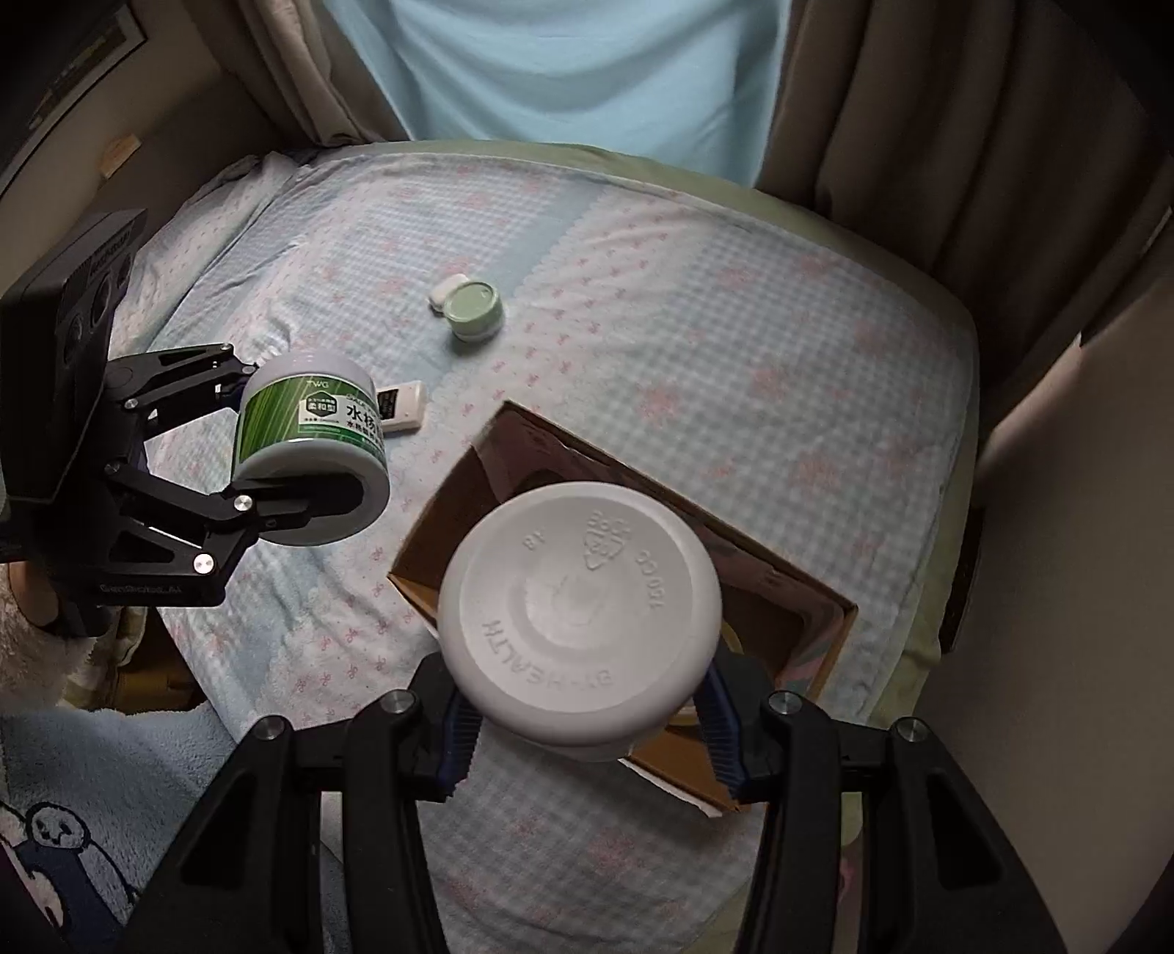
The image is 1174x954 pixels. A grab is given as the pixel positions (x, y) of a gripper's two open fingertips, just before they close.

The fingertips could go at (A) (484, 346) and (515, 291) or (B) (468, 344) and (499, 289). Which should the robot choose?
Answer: B

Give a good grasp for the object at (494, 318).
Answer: [[444, 332], [509, 299]]

